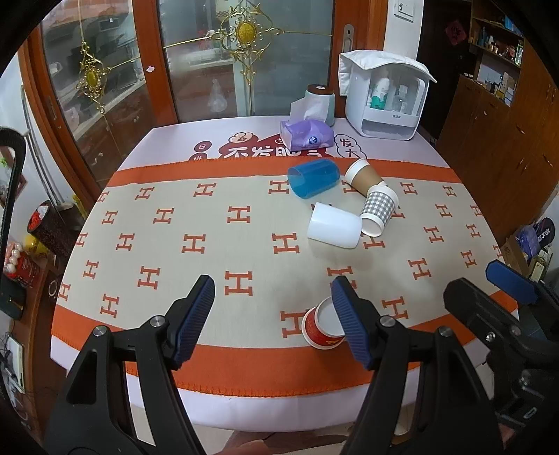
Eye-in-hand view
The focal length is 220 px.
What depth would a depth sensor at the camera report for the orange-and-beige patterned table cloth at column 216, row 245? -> 39.9 centimeters
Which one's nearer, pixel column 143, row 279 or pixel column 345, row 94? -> pixel column 143, row 279
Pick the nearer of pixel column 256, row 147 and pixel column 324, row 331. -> pixel column 324, row 331
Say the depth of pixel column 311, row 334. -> 27.1 centimeters
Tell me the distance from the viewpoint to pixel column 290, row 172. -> 46.7 centimeters
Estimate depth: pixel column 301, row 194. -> 46.8 centimeters
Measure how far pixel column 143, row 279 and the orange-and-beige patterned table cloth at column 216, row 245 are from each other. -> 16.4 centimeters
